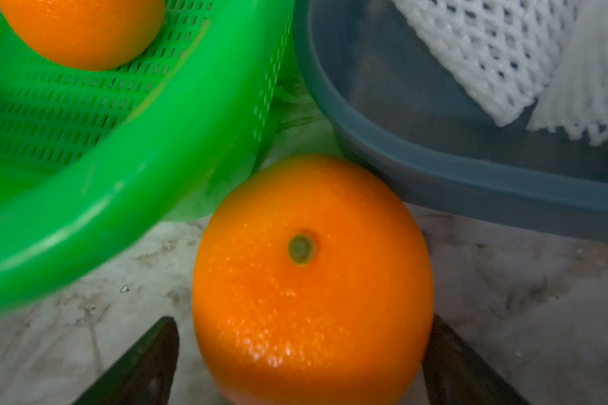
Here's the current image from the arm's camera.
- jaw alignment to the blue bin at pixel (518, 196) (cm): 5 right, 5 up
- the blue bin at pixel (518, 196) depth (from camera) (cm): 6
